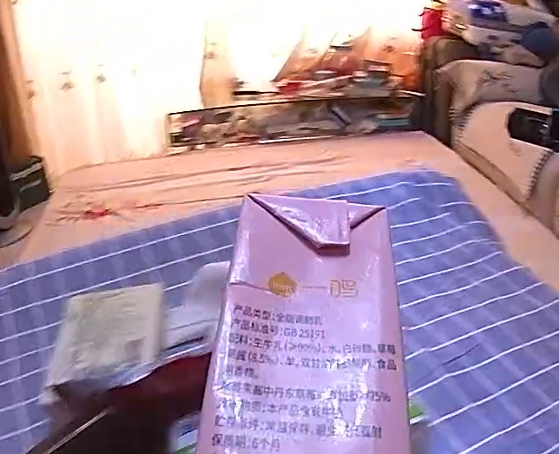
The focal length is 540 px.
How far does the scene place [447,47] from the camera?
7.760 feet

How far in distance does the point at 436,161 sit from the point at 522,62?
64.1cm

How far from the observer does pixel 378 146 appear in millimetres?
2433

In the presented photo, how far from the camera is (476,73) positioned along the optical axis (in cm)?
215.0

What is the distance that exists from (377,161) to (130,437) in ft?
6.91

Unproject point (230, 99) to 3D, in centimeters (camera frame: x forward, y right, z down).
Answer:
(277.8, -25.4, -68.3)

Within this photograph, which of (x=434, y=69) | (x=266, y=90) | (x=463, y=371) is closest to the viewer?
(x=463, y=371)

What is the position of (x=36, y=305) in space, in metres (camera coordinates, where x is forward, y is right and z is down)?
(0.420, -0.207, 0.059)

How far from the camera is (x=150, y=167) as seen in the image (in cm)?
239.0

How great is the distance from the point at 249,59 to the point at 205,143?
54.8 centimetres

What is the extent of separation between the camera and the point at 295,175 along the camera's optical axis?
212.6 centimetres

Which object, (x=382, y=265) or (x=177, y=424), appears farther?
(x=177, y=424)

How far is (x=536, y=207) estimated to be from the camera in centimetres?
166.9

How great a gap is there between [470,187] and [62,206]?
1.60m

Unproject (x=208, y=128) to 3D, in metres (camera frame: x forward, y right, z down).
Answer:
(2.632, -0.347, -0.497)

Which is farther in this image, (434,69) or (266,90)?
(266,90)

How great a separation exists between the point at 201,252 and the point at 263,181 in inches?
63.91

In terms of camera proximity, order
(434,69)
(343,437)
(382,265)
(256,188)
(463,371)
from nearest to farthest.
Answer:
(343,437) < (382,265) < (463,371) < (256,188) < (434,69)

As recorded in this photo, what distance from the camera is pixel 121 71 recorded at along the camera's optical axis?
8.689 feet

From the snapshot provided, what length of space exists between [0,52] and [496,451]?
9.306 feet

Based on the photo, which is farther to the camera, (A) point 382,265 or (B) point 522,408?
(B) point 522,408

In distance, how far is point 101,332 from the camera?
0.35 m

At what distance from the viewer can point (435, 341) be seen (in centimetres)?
36.8
